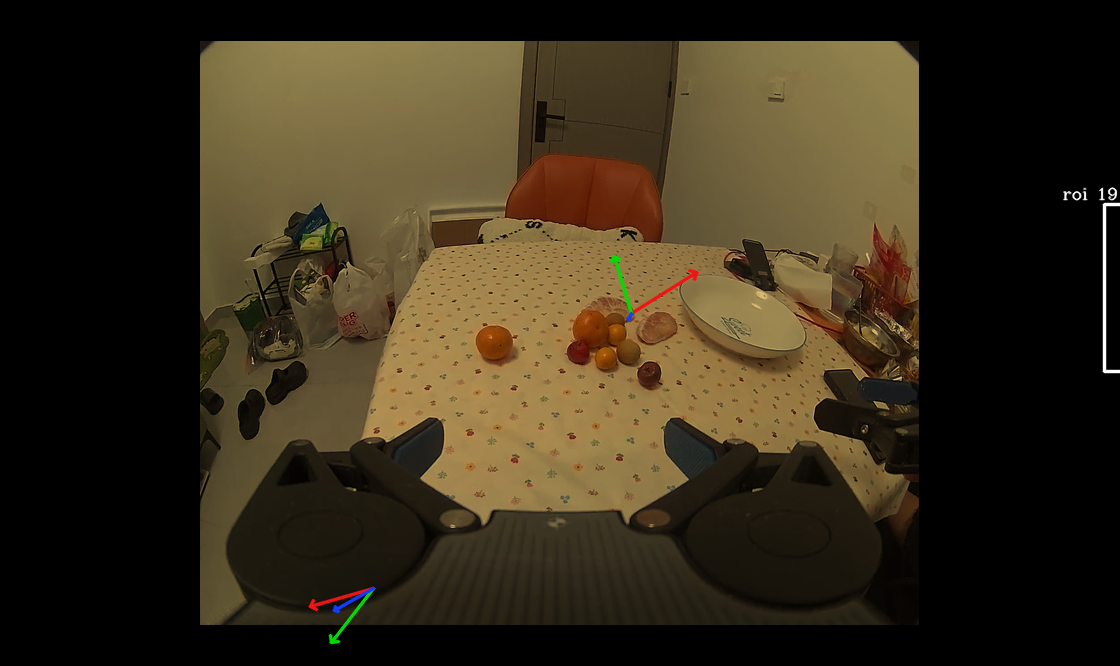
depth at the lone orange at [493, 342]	344 mm
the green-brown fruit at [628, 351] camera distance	361 mm
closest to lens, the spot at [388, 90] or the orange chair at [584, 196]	the orange chair at [584, 196]
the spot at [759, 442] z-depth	282 mm
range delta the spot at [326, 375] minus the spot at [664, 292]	785 mm
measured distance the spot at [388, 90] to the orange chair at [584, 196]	1287 mm
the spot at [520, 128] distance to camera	1491 mm
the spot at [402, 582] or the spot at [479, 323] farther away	the spot at [479, 323]
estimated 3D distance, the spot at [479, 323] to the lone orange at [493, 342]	85 mm
